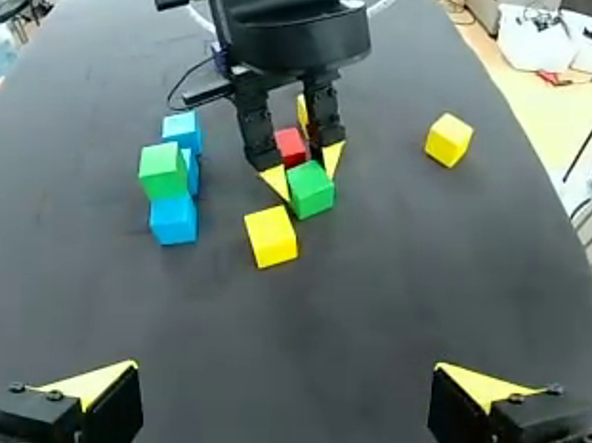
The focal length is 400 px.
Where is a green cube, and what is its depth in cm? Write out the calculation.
Pixel: (310, 186)
Opposite edges: (299, 165), (319, 212)
Apparent size = sqrt((319 - 299)^2 + (212 - 165)^2) = 51 px
Physical size: about 4.1 cm
Distance = focal length * physical size / apparent size = 400 * 4.1 / 51 = 32.2 cm
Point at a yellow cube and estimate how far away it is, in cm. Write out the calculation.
Pixel: (272, 233)
Opposite edges: (264, 211), (280, 262)
Apparent size = sqrt((280 - 264)^2 + (262 - 211)^2) = 53 px
Physical size: about 3.9 cm
Distance = focal length * physical size / apparent size = 400 * 3.9 / 53 = 29.4 cm
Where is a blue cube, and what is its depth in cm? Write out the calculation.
Pixel: (174, 214)
Opposite edges: (149, 224), (195, 217)
Apparent size = sqrt((195 - 149)^2 + (224 - 217)^2) = 47 px
Physical size: about 3.6 cm
Distance = focal length * physical size / apparent size = 400 * 3.6 / 47 = 30.6 cm
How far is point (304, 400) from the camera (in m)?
0.25
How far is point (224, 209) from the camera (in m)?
0.34
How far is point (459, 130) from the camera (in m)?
0.33
